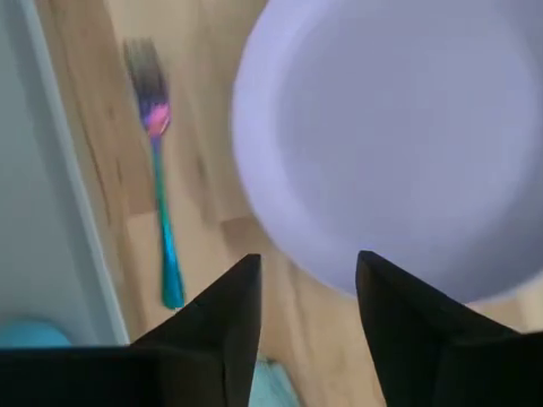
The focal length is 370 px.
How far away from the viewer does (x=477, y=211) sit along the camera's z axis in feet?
0.867

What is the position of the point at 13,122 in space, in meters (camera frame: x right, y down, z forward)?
(-0.201, -0.063, 0.284)

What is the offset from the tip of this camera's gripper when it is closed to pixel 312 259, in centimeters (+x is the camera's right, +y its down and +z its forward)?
(1.9, 2.2, 15.5)

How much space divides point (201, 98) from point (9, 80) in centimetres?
15.1

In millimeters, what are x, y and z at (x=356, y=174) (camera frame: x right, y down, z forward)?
(63, -21, 269)

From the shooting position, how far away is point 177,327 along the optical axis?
0.062 metres

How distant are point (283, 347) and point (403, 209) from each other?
5.55 inches

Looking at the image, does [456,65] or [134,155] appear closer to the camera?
[456,65]

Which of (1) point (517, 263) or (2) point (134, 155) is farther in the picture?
(2) point (134, 155)

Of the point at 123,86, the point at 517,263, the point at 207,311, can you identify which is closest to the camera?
the point at 207,311

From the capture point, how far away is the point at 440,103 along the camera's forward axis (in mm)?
259

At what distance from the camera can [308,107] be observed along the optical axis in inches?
10.54

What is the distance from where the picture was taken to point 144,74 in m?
0.275

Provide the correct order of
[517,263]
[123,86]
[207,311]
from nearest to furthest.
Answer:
[207,311] < [517,263] < [123,86]

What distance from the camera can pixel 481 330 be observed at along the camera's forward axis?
0.197ft

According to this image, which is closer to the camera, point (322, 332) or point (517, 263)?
point (517, 263)

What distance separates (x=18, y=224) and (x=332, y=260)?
24.9 cm

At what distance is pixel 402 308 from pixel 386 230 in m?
0.208

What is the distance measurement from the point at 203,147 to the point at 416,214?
16.6 cm

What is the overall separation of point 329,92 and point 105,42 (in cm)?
17.2

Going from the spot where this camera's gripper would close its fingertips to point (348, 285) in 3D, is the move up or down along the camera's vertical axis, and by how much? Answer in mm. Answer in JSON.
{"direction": "down", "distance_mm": 38}

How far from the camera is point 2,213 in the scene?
29.3 centimetres

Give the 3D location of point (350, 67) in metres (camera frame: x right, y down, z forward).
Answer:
(0.057, -0.098, 0.262)

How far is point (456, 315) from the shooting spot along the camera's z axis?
2.56 inches

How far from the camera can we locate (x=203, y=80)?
27.3 cm

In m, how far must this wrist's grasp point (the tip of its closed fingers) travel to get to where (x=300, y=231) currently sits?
0.165

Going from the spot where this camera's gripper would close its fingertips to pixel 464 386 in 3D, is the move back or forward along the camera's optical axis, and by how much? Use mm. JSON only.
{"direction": "back", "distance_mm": 55}
